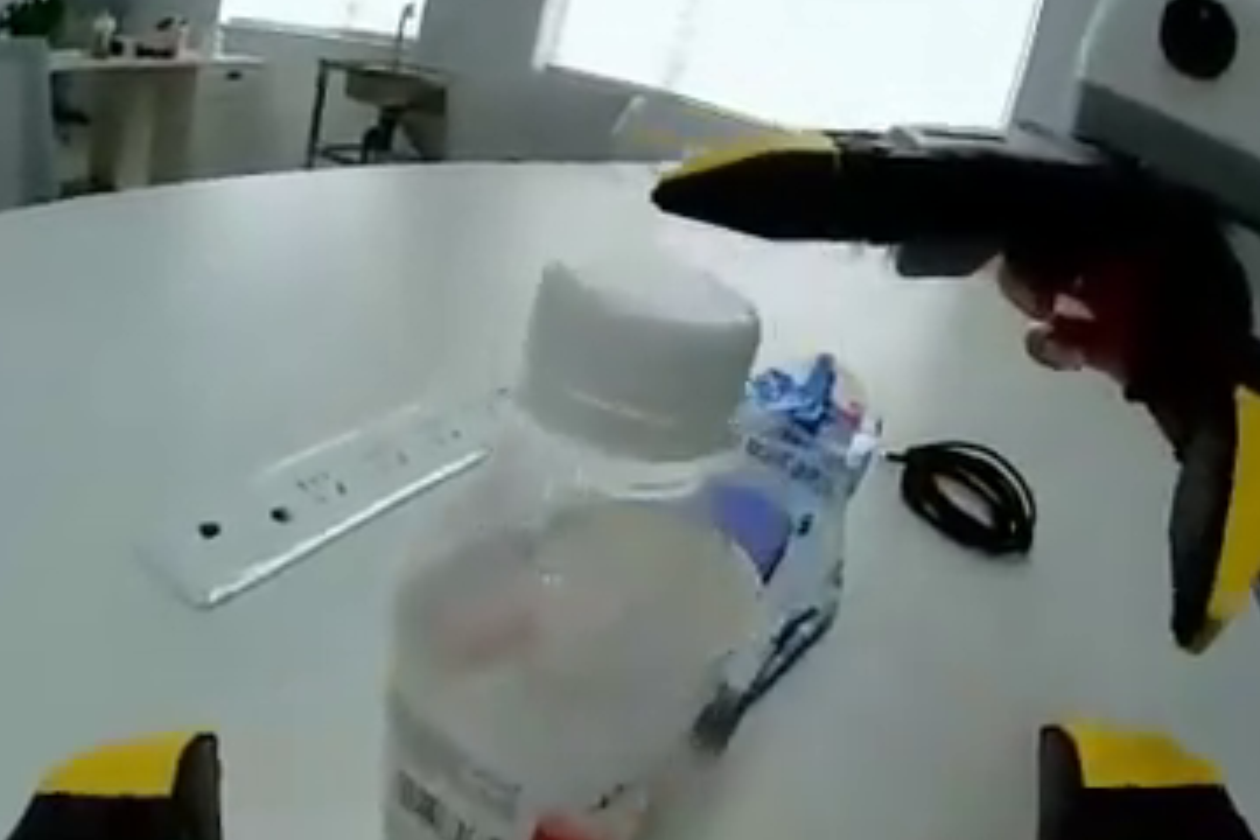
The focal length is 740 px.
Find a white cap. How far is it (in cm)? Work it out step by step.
Pixel: (642, 344)
Edge pixels: (528, 319), (741, 387)
Apparent size = √((741 − 528)² + (387 − 319)²) = 224 px
Real size ≈ 2.9 cm
Distance = focal length × real size ÷ apparent size = 740 × 2.9 ÷ 224 = 9.6 cm
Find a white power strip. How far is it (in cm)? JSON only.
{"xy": [337, 484], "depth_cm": 32.6}
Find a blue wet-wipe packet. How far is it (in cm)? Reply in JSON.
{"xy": [803, 421], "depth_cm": 46.0}
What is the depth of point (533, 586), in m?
0.102
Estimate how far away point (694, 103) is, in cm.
242.5
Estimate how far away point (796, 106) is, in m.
2.306
